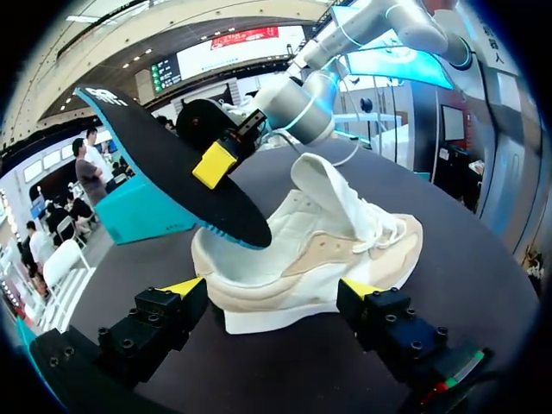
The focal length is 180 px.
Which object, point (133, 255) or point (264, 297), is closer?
point (264, 297)

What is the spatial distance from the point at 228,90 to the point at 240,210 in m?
7.395

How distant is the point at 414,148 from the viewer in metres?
1.421

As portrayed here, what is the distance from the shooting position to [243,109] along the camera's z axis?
299 mm

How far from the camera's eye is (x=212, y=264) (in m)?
0.143

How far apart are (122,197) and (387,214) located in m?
0.513

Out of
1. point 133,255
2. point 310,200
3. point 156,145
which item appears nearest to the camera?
point 156,145

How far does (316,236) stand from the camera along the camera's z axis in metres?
0.132

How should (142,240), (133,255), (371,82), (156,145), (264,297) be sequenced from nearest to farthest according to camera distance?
(156,145), (264,297), (133,255), (142,240), (371,82)

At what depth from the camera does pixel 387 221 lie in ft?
0.543

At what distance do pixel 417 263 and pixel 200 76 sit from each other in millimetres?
7612

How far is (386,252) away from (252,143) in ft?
0.667

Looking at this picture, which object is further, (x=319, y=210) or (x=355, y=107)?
(x=355, y=107)

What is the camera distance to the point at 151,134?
11.4cm

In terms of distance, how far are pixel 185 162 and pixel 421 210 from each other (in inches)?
16.37

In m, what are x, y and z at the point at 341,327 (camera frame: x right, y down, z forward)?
(0.074, 0.128, 0.162)

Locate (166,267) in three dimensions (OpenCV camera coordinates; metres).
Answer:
(-0.206, 0.108, 0.294)

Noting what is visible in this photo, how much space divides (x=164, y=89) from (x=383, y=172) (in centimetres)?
791.3

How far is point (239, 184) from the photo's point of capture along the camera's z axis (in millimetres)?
579

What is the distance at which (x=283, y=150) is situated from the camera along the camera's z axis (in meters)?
0.875

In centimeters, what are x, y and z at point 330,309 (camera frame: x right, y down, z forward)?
(6.3, 10.9, 17.6)

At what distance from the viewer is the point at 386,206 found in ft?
1.084

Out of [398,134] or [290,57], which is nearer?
[398,134]
